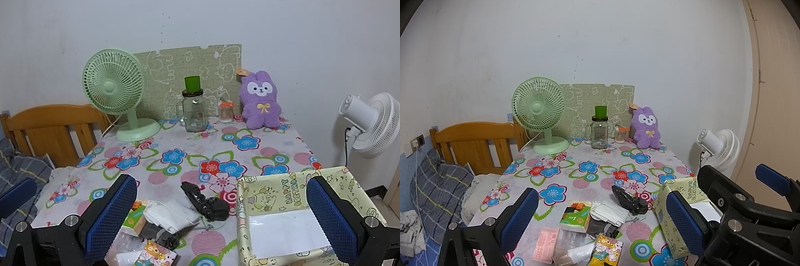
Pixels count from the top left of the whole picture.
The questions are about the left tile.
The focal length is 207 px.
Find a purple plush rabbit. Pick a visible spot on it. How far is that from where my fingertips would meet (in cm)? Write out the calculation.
Where the fingertips would meet: pixel (222, 175), depth ≈ 12.9 cm
Purple plush rabbit: pixel (260, 101), depth ≈ 69.6 cm
Forward = object depth - fingertip depth = 69.6 - 12.9 = 56.7 cm
Right of the fingertips ≈ 13.4 cm
Down from the fingertips ≈ -9.7 cm
Total distance = √(forward² + right² + down²) = √(56.7² + 13.4² + (-9.7)²) = 59.1 cm
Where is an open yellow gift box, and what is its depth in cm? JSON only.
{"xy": [297, 224], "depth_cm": 31.3}
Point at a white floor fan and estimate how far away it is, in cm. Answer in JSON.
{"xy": [373, 124], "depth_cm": 65.4}
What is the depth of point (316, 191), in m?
0.099
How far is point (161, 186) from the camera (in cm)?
45.3
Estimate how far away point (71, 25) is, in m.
0.658
